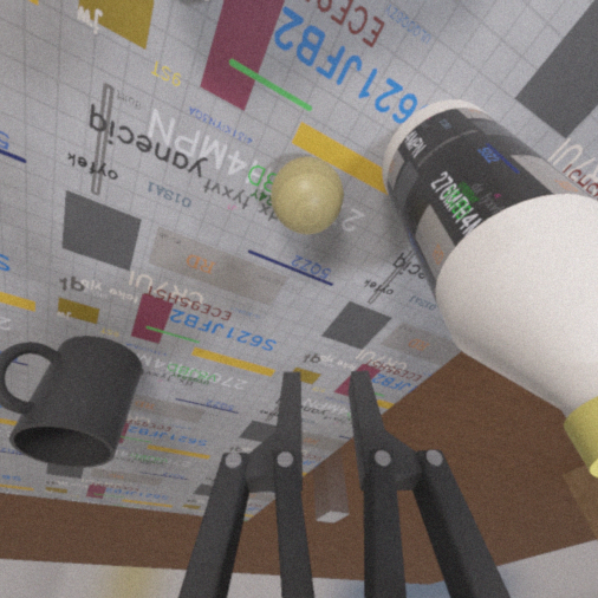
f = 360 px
Is the spot at (128, 437) left or right of the gripper, and by how much? -> 224 millimeters to the left
Please say distance from gripper finger tip until the ball. -> 108 millimeters
What left-right shift would put the TCP in line with the bottle? -> 59 millimeters to the right
whats the distance gripper tips -> the spot at (236, 184) -> 153 millimeters
Do I correct left or right to get aligned with the mug? -> Left
How far does the hand need to go straight ahead to be even with the mug? -> 76 millimeters
